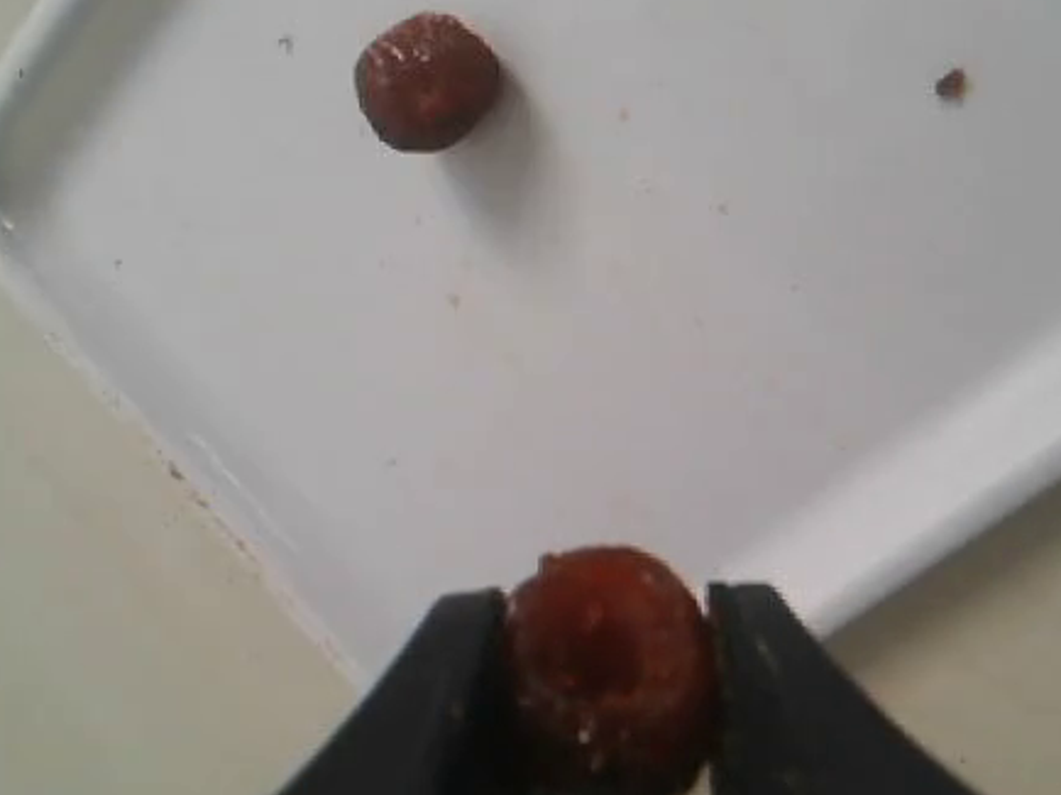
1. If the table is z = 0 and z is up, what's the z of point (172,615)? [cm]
0.0 cm
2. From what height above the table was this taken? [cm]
21.0 cm
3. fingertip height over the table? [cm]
10.9 cm
